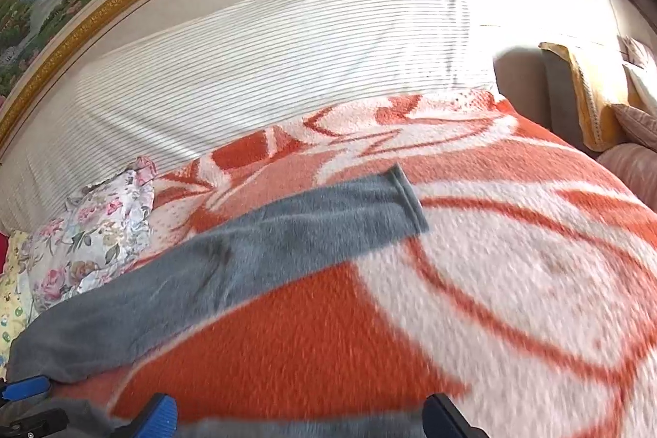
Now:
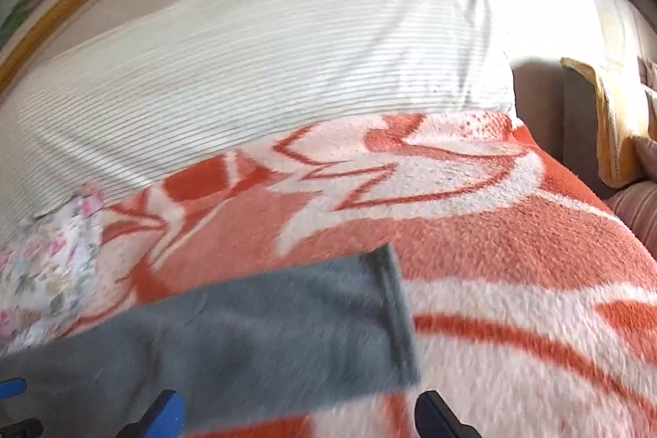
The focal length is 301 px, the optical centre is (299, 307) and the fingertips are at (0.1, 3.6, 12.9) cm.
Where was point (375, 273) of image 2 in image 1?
[390, 180]
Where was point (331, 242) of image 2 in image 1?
[355, 172]
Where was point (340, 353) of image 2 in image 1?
[370, 220]
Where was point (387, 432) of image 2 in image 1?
[411, 263]
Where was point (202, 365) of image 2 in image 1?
[266, 246]
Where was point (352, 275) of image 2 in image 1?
[374, 183]
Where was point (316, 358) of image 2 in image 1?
[354, 224]
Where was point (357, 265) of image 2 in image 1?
[377, 178]
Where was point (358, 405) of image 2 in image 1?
[388, 249]
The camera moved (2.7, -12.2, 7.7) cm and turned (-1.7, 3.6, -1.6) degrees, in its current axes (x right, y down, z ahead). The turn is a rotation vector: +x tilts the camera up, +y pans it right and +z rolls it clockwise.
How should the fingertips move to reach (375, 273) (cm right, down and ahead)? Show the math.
In image 1: (390, 180)
Lens distortion: too large to triangulate
Depth by eye ≈ 22.6 cm
Right of the camera ≈ 5.9 cm
Down from the camera ≈ -2.7 cm
From the fingertips = (right, down, depth) − fingertips = (5.9, -2.7, 22.6) − (0.1, 3.6, 12.9) = (5.8, -6.3, 9.7) cm
Between the fingers? no
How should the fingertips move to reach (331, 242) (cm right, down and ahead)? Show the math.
In image 1: (355, 172)
Lens distortion: too large to triangulate
Depth by eye ≈ 28.0 cm
Right of the camera ≈ 3.0 cm
Down from the camera ≈ -6.2 cm
From the fingertips = (right, down, depth) − fingertips = (3.0, -6.2, 28.0) − (0.1, 3.6, 12.9) = (2.9, -9.8, 15.1) cm
Between the fingers? no
